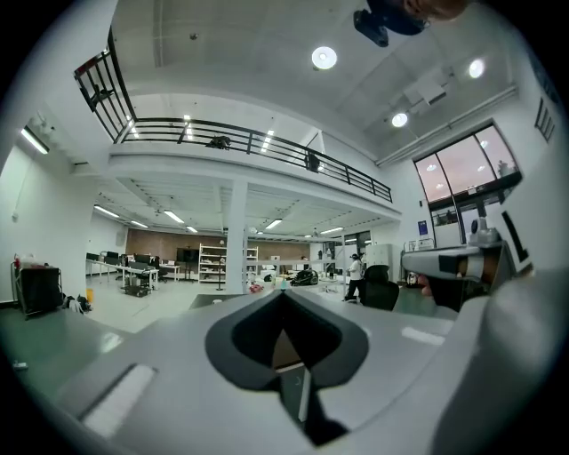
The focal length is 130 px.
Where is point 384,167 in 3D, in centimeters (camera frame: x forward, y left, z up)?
(448.7, -424.1, 248.2)

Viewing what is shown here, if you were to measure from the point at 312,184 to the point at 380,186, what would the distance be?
3534 mm

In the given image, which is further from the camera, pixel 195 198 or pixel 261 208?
pixel 261 208

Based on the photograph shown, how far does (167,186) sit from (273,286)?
9.376 feet

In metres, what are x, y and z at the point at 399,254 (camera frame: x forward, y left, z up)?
(3.745, -4.094, -0.952)

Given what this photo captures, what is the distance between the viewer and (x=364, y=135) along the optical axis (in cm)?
403.3

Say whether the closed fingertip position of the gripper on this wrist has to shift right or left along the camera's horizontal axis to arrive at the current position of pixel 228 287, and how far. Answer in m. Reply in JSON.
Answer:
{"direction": "left", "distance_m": 0.671}

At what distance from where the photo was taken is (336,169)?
10.183ft

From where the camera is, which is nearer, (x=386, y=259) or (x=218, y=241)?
(x=386, y=259)

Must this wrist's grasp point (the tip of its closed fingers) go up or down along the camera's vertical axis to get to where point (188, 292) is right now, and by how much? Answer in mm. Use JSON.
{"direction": "down", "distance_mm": 2202}

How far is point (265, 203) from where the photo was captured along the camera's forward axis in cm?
327.2

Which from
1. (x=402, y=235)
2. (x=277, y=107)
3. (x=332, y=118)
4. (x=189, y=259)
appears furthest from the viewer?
(x=189, y=259)

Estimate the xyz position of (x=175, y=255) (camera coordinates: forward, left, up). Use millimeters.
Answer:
(5240, 4957, -1318)

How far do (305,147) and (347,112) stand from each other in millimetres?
2622

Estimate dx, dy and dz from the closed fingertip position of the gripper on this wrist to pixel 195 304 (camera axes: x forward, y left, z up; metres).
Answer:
(0.905, 0.810, -0.662)

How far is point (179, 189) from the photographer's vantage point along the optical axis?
2430 millimetres

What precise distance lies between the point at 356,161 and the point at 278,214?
10.293ft

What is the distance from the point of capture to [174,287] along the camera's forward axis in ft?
13.136

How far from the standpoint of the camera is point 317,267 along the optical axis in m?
6.944

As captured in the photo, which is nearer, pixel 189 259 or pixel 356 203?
pixel 356 203

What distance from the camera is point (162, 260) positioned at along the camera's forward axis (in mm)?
4914

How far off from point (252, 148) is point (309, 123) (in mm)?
1993

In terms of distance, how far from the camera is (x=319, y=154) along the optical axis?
284.8cm

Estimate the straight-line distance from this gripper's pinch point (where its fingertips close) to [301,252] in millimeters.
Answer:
7048

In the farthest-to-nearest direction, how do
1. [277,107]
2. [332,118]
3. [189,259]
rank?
1. [189,259]
2. [332,118]
3. [277,107]

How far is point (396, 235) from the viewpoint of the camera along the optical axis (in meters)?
3.943

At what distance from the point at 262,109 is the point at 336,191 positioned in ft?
13.404
